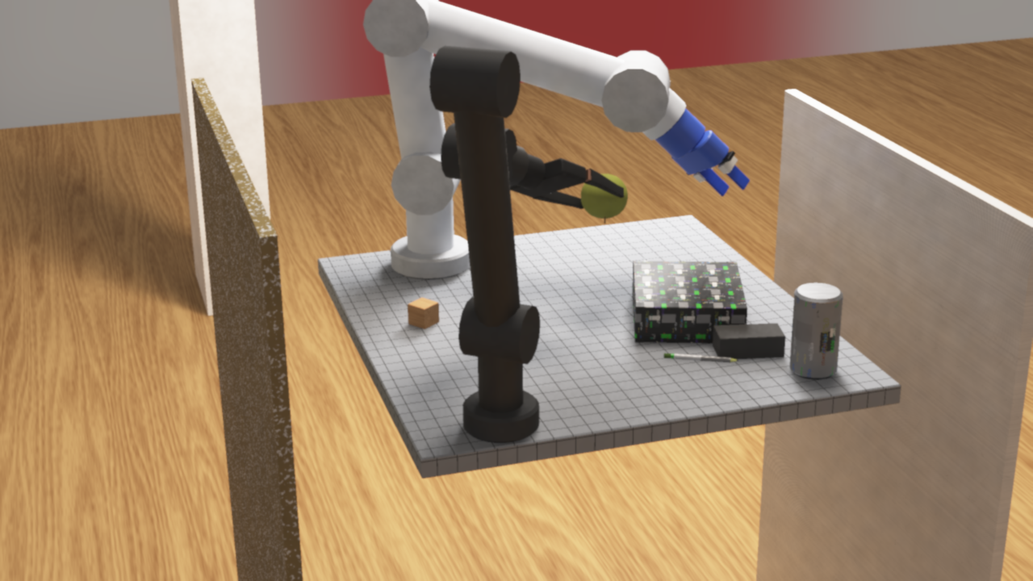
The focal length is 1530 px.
The estimated depth of the can at (816, 331) from the camera is 2.10 metres.
Of pixel (678, 537) and pixel (593, 101), nearest the camera position is pixel (593, 101).
Along the camera's viewing axis, the cube at (423, 313) is 2.29 metres out.
The estimated depth of the pen at (699, 357) from the camera is 2.19 metres.
The distance from the camera to the box at (749, 340) is 2.18 metres.
As far as I can tell, pixel (692, 228) is 2.69 metres from the camera.
Behind pixel (419, 274), at a greater camera distance, sits pixel (681, 572), by 0.69 metres.
The real-world distance between the pen at (699, 357) and the cube at (423, 313) is approximately 0.42 metres.
